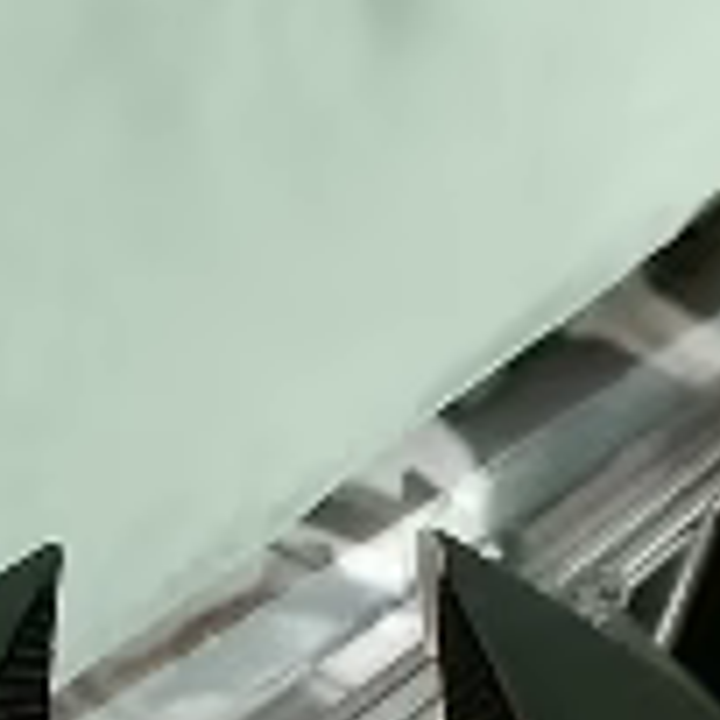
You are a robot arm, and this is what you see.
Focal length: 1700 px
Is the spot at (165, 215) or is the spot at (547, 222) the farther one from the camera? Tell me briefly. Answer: Probably the spot at (547, 222).
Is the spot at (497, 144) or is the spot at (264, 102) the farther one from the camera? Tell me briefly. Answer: Probably the spot at (497, 144).
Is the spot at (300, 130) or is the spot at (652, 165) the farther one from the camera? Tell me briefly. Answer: Probably the spot at (652, 165).
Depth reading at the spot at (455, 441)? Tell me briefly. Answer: Close to 50.4 centimetres.
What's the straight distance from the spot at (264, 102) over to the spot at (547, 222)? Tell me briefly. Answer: About 15.5 centimetres apart.
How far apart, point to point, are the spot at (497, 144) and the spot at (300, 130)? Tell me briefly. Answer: Estimated: 8.7 centimetres.
